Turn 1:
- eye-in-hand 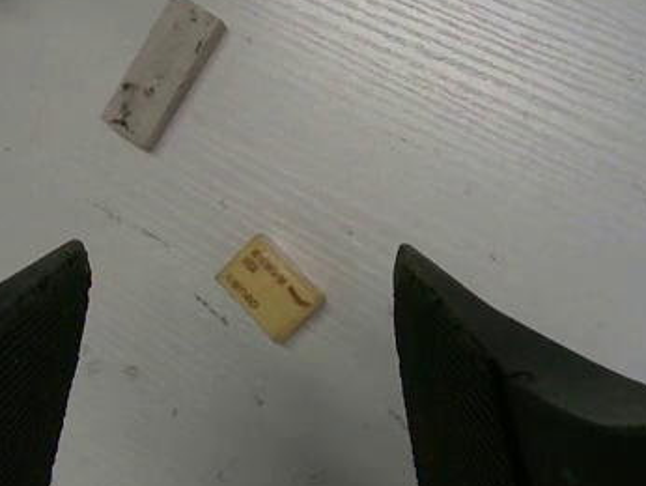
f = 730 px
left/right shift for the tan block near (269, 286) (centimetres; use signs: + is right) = 0.6
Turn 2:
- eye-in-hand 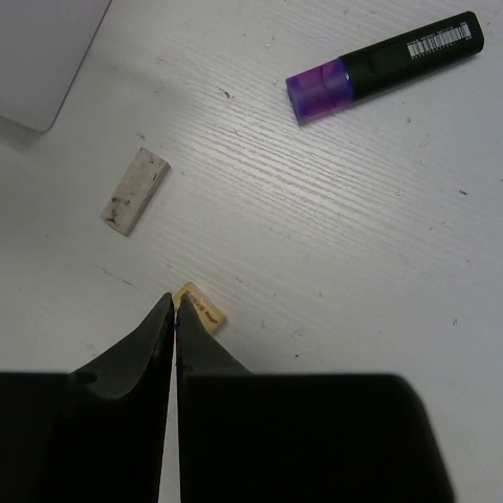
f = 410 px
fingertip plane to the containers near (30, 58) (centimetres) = 15.8
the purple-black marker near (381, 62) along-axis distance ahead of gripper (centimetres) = 14.8
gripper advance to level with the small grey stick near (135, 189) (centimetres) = 11.8
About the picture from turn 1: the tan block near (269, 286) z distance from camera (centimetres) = 25.3
